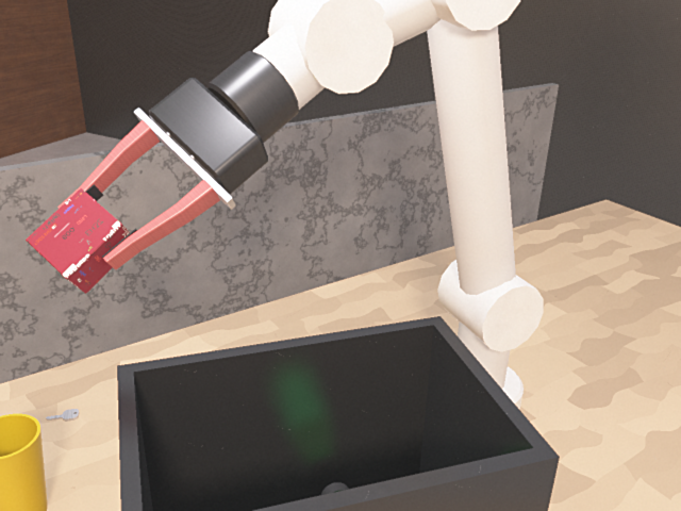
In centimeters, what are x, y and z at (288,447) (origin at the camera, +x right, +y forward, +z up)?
(-5.0, 64.7, -18.5)

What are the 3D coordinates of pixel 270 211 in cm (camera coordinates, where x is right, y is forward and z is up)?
(-13.2, 127.1, 8.4)

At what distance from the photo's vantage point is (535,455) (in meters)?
0.481

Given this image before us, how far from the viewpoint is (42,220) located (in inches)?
40.80

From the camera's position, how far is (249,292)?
4.316 feet

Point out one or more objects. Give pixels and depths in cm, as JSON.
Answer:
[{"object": "box", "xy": [79, 240], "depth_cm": 55.3}]

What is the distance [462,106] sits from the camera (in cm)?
65.4

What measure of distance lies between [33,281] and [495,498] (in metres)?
0.848

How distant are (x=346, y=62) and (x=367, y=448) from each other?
0.378 meters

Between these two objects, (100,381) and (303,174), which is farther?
(303,174)

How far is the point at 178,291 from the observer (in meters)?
1.223

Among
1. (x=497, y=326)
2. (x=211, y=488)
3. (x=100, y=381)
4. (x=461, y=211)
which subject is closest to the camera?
(x=211, y=488)

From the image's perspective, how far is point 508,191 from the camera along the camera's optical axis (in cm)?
72.1

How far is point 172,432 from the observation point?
1.963ft

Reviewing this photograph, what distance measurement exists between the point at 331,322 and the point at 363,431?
39.2 cm

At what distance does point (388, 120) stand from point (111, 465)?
857 mm

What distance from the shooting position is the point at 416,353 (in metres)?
0.645

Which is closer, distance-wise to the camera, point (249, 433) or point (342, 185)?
point (249, 433)
